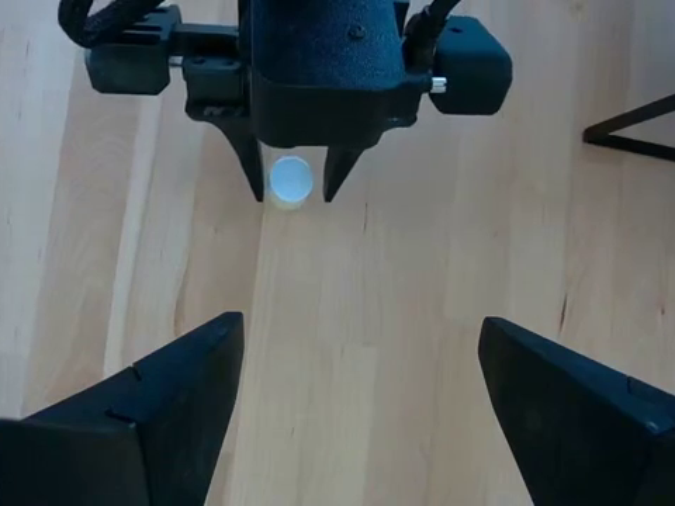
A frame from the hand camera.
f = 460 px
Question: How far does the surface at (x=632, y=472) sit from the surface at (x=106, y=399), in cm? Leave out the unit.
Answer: 7.3

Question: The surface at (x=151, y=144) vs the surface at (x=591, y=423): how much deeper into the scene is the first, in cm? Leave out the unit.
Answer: 24.7

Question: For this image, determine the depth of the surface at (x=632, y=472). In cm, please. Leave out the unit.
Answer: 6.2

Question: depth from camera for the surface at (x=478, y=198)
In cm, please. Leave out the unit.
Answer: 35.6

